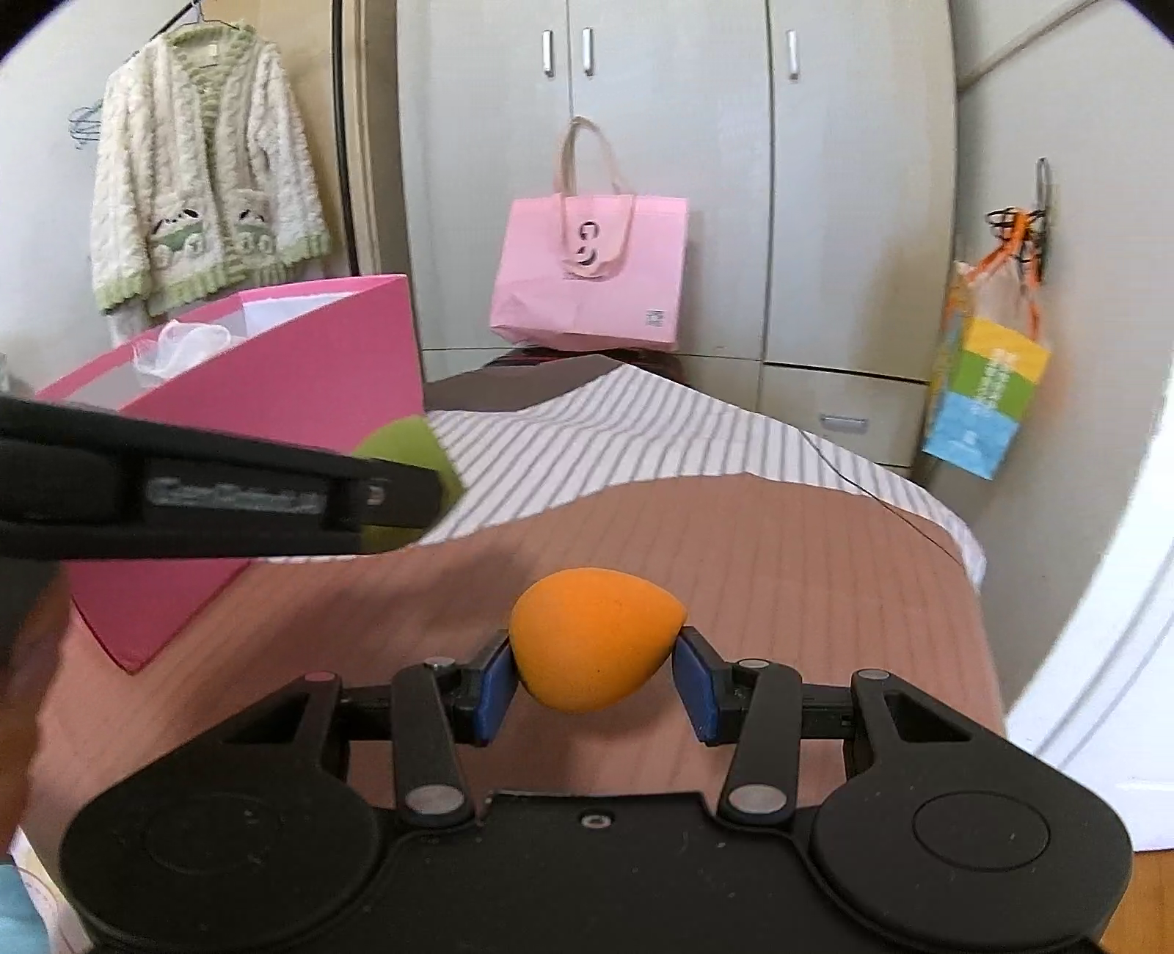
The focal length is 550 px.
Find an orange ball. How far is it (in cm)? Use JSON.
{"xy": [593, 634], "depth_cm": 12.2}
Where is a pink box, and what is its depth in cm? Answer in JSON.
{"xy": [323, 365], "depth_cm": 27.8}
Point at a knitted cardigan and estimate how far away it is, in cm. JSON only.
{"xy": [205, 194], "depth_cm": 73.2}
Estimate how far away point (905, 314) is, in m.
0.840
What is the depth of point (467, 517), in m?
0.284
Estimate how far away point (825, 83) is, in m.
0.644
